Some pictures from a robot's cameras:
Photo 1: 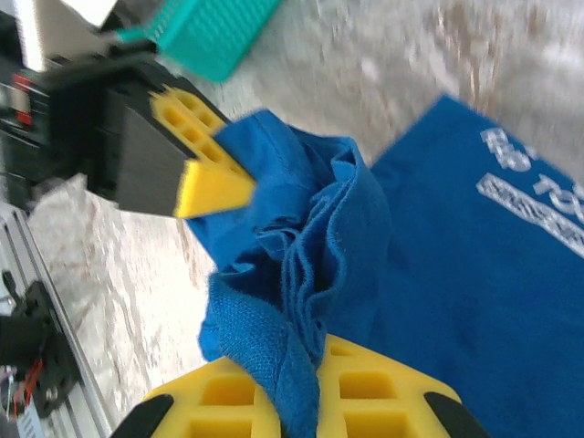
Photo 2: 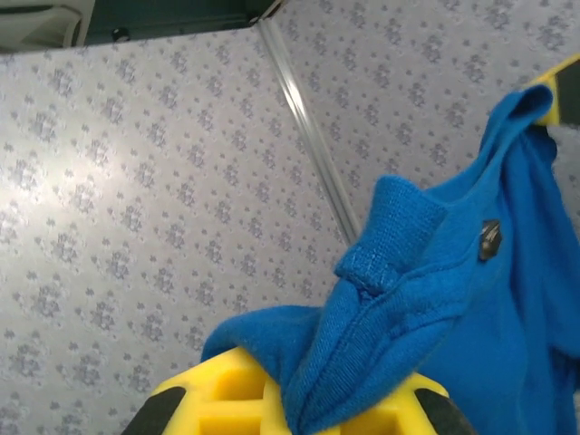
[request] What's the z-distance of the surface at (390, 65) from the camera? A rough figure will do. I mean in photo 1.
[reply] Around 13 inches.
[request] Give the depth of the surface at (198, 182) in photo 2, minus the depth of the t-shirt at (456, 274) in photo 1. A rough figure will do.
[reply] 20 inches.
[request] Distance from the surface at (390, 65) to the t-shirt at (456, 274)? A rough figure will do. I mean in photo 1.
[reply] Around 8 inches.
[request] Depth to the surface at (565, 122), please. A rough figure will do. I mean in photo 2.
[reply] Around 9 inches.
